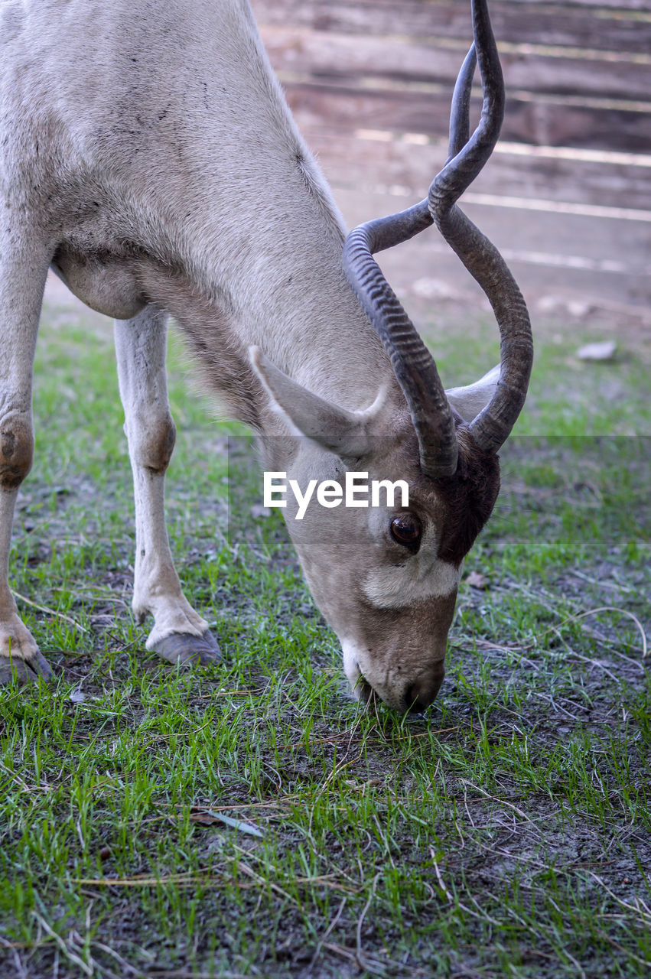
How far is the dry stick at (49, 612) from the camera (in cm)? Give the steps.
Edge pixels: (11, 593), (86, 630)
Actual size ≈ 34.0 cm
Size in pixels = √((86 - 11)² + (630 - 593)²) = 84 px
Focal length ≈ 910 px
Depth = focal length · actual size / size in pixels = 910 · 34.0 / 84 = 368.3 cm
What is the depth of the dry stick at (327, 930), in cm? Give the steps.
Edge pixels: (346, 899), (312, 962)
Actual size ≈ 16.8 cm
Size in pixels = √((346 - 312)² + (962 - 899)²) = 72 px
Depth = focal length · actual size / size in pixels = 910 · 16.8 / 72 = 212.3 cm
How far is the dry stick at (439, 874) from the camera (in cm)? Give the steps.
Edge pixels: (429, 846), (450, 901)
Actual size ≈ 15.0 cm
Size in pixels = √((450 - 429)² + (901 - 846)²) = 59 px
Depth = focal length · actual size / size in pixels = 910 · 15.0 / 59 = 231.4 cm
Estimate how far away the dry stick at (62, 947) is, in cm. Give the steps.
Edge pixels: (31, 913), (91, 975)
Actual size ≈ 19.0 cm
Size in pixels = √((91 - 31)² + (975 - 913)²) = 86 px
Depth = focal length · actual size / size in pixels = 910 · 19.0 / 86 = 201.0 cm
